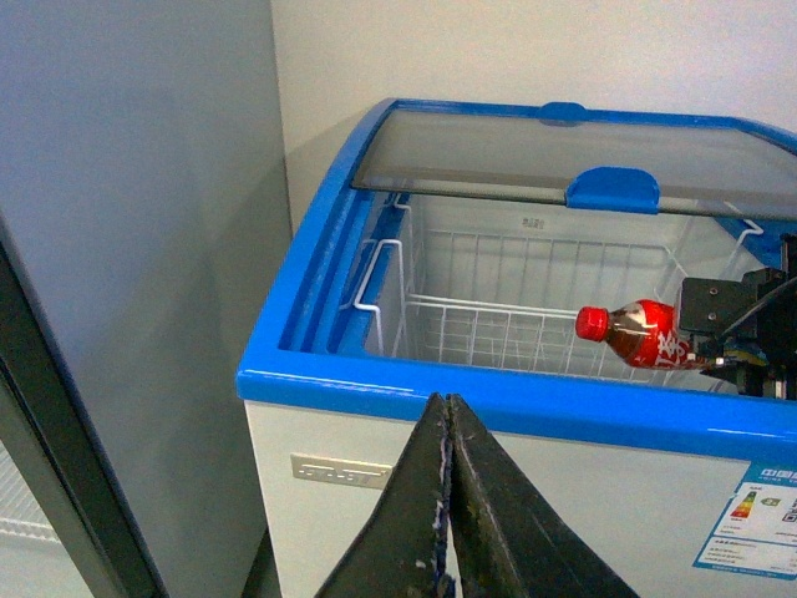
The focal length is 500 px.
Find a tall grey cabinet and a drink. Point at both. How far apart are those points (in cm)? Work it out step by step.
Tall grey cabinet: pixel (126, 249), depth: about 45.4 cm
Drink: pixel (638, 334), depth: about 38.4 cm
Offset across the image: about 44.2 cm
Depth offset = 45.4 - 38.4 = 7.0 cm
Distance = sqrt(offset across the image^2 + depth offset^2) = sqrt(44.2^2 + 7.0^2) = 44.8 cm
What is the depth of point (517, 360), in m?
0.713
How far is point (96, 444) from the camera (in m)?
0.438
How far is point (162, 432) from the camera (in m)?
0.534
